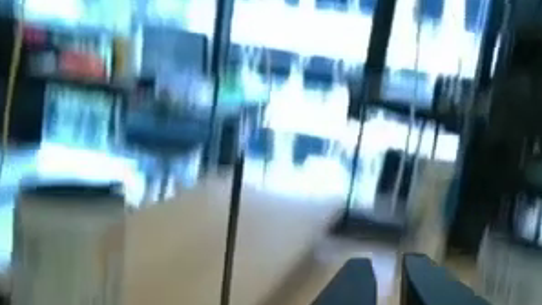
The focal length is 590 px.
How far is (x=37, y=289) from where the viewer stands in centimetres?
30.0

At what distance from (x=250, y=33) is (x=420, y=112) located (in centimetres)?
240.5

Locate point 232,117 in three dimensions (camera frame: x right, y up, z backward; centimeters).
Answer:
(-13.8, 12.9, -226.6)

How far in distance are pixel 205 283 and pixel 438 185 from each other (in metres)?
0.28

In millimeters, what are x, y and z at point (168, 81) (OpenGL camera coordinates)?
(-395, 278, -2385)

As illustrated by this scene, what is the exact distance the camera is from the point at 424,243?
0.64 metres

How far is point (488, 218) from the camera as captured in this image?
2.264ft

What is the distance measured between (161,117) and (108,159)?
656mm

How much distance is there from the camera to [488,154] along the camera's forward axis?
671mm

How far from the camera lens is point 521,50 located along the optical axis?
622 mm

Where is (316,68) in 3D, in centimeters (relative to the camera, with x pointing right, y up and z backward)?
(27.1, 48.0, -341.4)

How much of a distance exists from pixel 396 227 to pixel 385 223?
1.5cm

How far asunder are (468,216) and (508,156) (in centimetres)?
8.9

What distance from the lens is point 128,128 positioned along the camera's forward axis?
10.131 feet

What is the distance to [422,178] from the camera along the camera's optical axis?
628 mm

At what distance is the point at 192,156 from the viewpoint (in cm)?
294.9

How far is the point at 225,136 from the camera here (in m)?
2.39

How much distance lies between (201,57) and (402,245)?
9.375 feet
